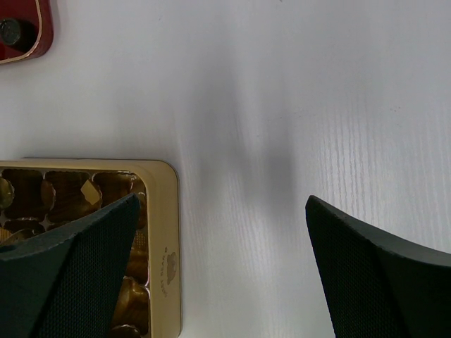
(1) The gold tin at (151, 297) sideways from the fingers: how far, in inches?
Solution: left 2.1
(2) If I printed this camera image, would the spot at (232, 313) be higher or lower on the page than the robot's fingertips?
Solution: lower
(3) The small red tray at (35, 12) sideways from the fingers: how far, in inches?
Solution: left 6.8
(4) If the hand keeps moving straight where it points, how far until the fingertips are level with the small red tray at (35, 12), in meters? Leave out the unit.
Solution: 0.189
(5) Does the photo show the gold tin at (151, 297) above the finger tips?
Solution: no
